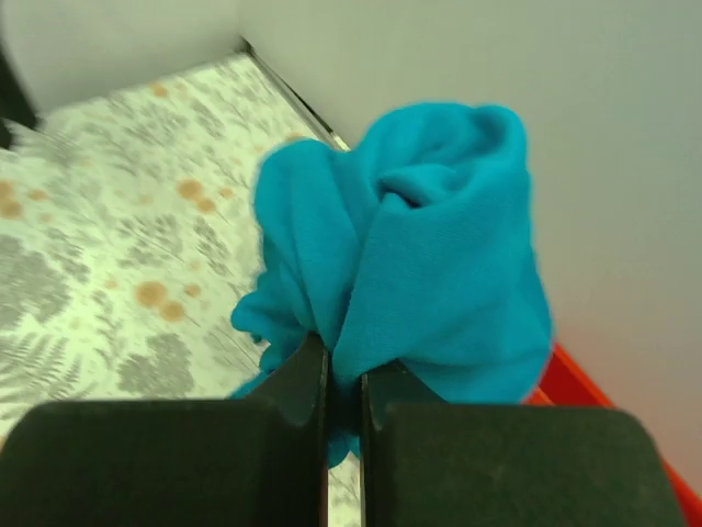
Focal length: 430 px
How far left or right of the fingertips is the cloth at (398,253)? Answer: Right 1.3 cm.
